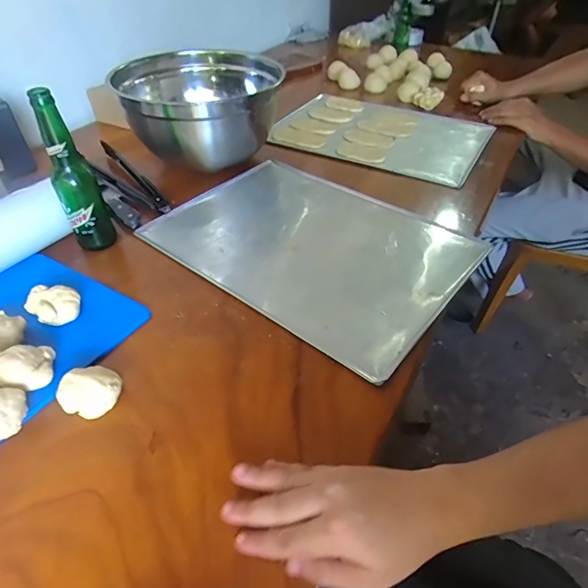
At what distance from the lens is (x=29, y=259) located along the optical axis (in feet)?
1.967

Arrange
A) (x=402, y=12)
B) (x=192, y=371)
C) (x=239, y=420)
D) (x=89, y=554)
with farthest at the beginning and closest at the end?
(x=402, y=12) → (x=192, y=371) → (x=239, y=420) → (x=89, y=554)

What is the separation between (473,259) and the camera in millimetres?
592

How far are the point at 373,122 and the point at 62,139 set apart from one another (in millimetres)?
701

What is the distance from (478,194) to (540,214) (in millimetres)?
419

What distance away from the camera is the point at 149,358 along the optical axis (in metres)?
0.471

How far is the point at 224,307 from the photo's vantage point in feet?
1.727

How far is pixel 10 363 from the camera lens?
40.9 cm

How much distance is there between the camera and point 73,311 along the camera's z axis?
0.492 m

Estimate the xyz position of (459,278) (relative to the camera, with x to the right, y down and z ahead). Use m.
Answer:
(0.226, -0.021, 0.561)

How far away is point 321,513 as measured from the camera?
0.299m

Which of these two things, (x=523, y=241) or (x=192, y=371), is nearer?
(x=192, y=371)

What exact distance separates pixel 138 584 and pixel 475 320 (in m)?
1.440

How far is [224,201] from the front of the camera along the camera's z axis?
717 mm

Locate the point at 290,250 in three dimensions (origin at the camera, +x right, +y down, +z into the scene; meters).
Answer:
(-0.005, -0.065, 0.618)

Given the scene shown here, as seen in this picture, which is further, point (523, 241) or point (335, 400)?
point (523, 241)

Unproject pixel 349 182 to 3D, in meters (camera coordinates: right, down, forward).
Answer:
(0.117, -0.234, 0.857)

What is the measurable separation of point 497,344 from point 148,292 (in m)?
1.262

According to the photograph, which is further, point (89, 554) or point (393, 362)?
point (393, 362)

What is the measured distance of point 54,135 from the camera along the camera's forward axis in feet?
1.692

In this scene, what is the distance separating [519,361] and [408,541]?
1.279m

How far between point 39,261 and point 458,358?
1238mm

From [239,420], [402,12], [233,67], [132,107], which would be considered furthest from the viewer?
[402,12]
